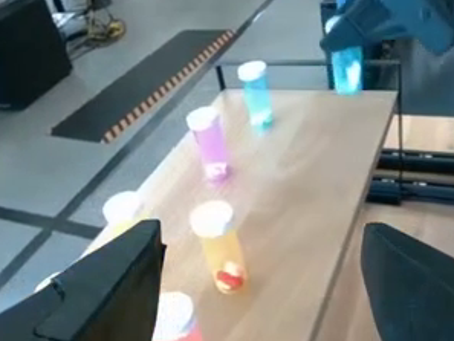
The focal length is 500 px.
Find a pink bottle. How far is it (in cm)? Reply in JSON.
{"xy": [204, 124], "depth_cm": 40.9}
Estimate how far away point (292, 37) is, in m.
3.24
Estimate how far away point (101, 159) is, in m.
2.52
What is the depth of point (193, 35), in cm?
367.2
